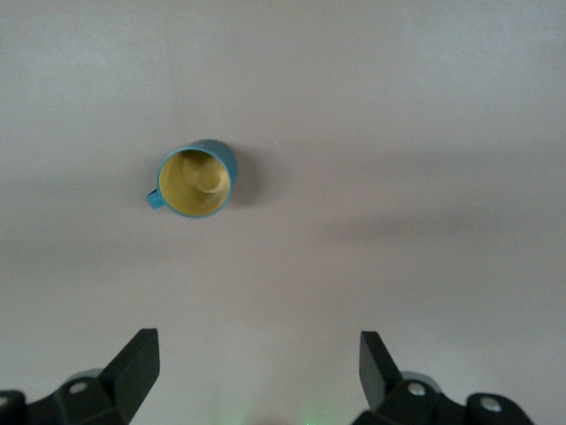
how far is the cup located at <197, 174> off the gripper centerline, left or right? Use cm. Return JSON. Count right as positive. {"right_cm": -10.6}
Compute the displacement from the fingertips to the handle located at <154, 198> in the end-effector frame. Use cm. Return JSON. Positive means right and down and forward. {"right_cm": -14.2, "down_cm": -4.9, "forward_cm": 25.1}
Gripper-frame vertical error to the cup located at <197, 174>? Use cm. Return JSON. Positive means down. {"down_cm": -7.7}
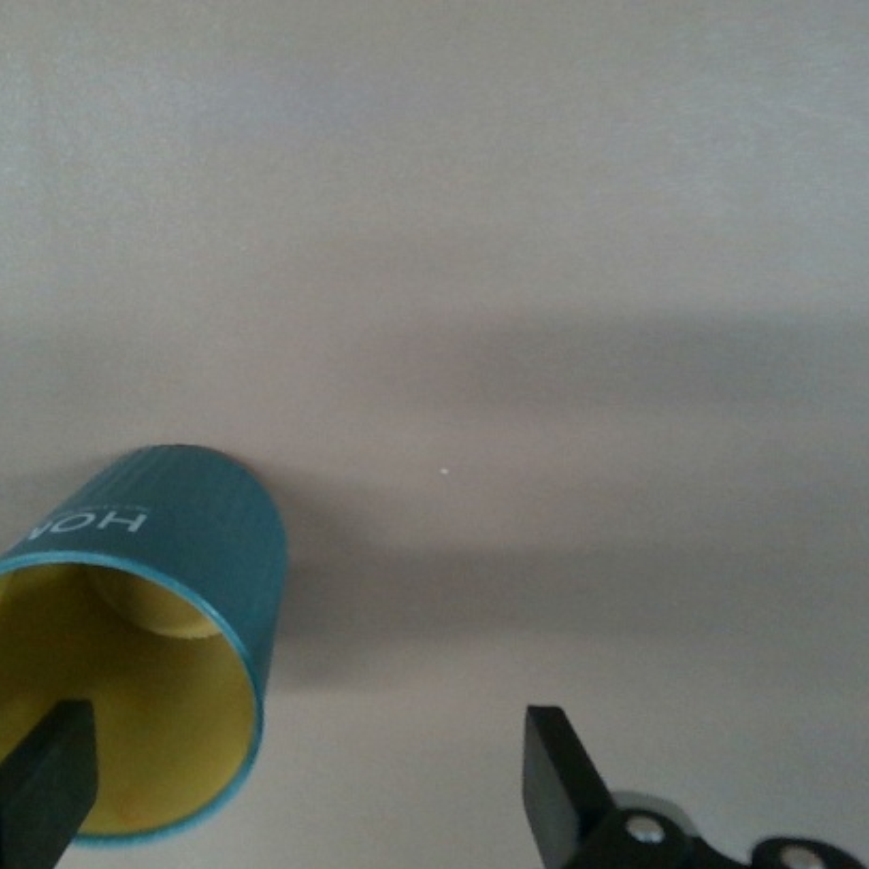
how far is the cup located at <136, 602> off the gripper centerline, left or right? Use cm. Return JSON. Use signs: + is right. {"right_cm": -7.3}
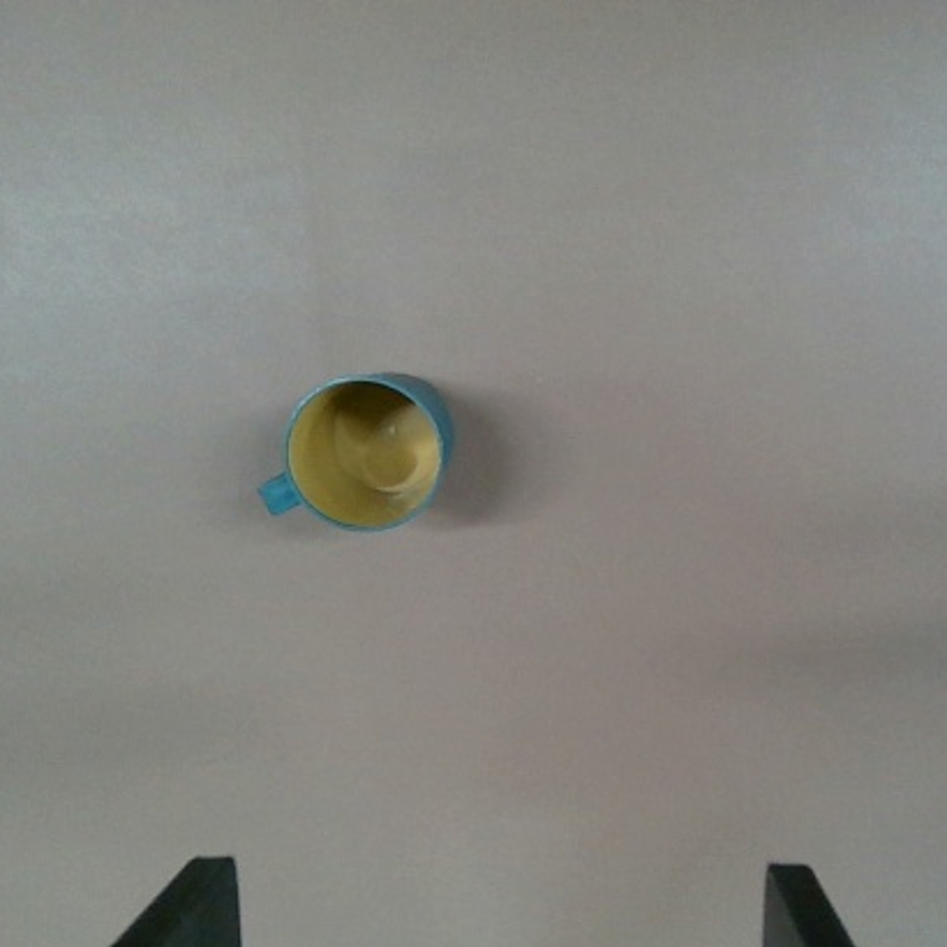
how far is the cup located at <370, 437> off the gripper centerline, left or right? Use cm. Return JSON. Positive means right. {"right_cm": -10.9}
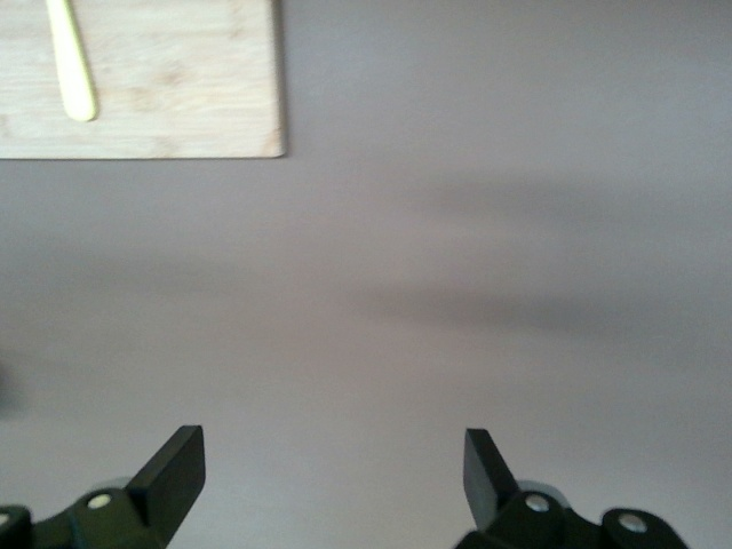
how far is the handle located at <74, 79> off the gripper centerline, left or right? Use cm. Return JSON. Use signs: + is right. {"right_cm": -22.1}
